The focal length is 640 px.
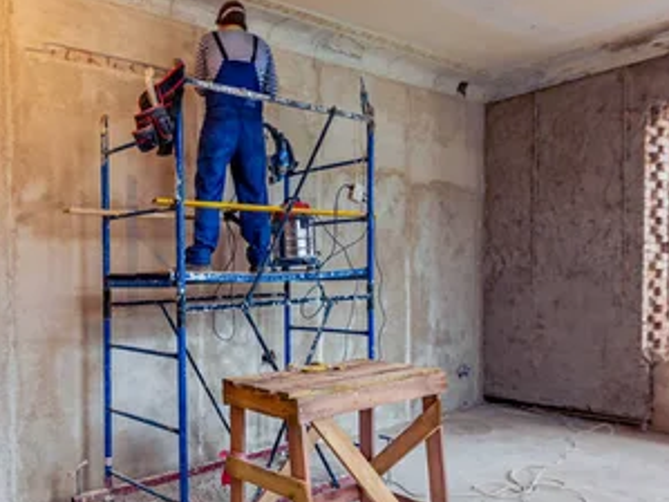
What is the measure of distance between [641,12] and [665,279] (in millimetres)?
1970

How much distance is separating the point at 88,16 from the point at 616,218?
4193 mm

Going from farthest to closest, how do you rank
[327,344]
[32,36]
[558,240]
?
[558,240]
[327,344]
[32,36]

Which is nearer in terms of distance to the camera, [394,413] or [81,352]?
[81,352]

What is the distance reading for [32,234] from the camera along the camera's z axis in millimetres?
3140

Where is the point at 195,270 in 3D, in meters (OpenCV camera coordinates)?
(-0.70, 0.10, 3.18)

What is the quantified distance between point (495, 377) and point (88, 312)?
4070mm

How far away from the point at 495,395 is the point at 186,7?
4.29 m

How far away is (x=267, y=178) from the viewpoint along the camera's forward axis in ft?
12.6

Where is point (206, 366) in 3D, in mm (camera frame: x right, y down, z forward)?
(-808, 728, 3943)

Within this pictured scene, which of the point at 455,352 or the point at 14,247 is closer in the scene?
the point at 14,247

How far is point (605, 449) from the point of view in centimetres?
471

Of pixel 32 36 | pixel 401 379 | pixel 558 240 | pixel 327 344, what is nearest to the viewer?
pixel 401 379

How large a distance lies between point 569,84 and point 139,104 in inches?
152

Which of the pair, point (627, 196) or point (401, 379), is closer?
point (401, 379)

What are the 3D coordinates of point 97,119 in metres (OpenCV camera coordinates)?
(-1.31, -0.72, 3.46)

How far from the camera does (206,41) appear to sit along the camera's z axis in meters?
3.31

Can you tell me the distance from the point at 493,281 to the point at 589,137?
1.43 metres

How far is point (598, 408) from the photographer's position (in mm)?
5520

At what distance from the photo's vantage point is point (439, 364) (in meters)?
5.78

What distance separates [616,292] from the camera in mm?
5468

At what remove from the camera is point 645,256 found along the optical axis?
5346 millimetres

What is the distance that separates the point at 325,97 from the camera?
15.9 ft
